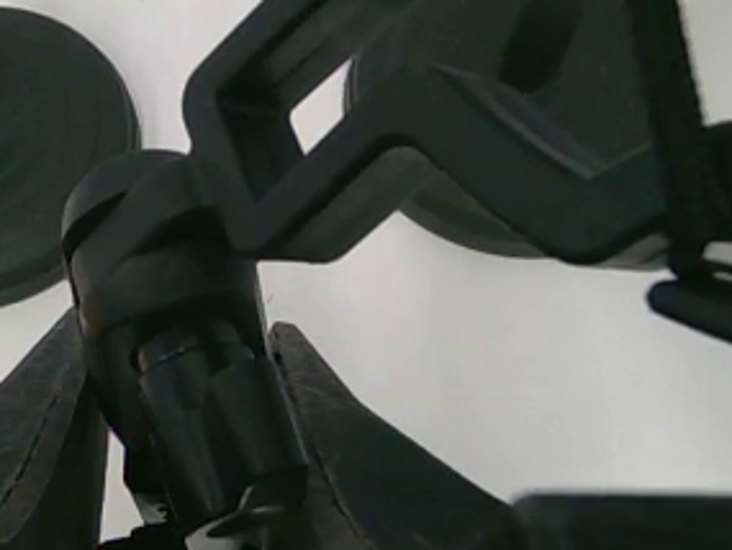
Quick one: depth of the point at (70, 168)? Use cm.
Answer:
29.7
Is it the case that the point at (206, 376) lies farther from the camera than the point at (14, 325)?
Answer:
No.
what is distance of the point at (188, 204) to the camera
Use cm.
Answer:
10.1
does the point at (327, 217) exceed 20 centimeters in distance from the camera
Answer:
No.
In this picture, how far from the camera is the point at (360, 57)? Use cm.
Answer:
32.9
